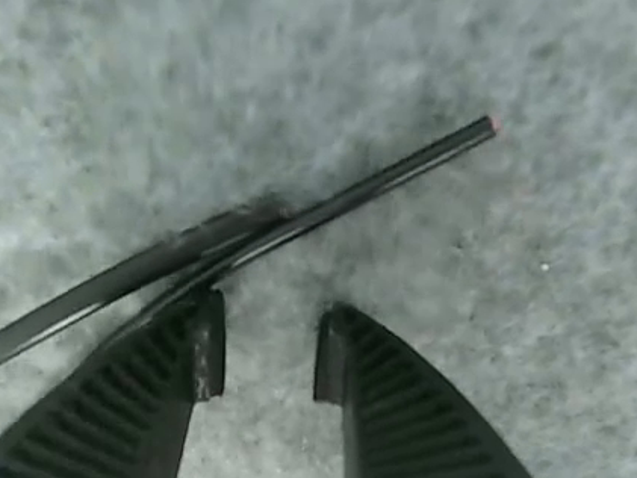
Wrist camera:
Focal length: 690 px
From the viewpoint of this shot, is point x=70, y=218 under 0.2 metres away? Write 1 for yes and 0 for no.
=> 1
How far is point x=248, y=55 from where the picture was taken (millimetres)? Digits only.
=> 106
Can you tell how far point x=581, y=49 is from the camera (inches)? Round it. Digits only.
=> 4
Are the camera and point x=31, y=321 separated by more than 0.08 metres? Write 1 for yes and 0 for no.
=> 1
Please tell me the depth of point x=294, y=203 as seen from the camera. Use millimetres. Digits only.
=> 119
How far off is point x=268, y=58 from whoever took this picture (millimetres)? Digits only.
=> 106
